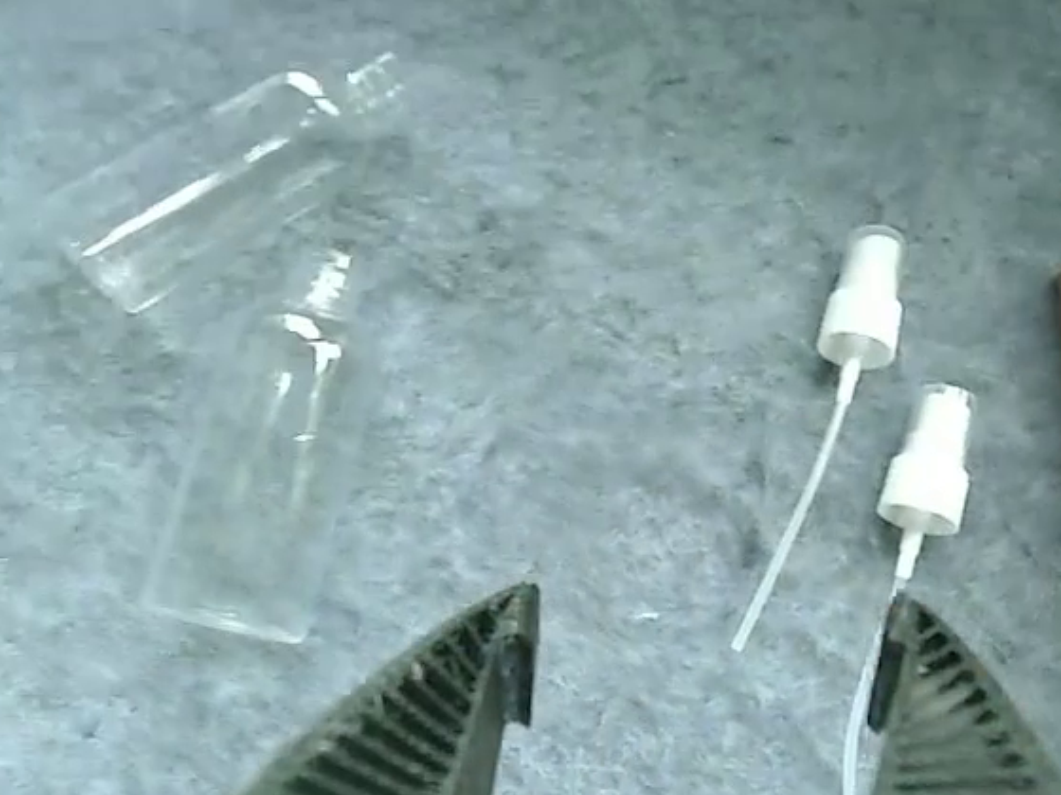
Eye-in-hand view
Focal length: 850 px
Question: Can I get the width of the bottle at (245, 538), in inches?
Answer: 1.9 in

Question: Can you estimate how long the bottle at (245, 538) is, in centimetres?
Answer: 12.0 cm

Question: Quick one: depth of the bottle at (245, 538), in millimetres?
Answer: 251 mm

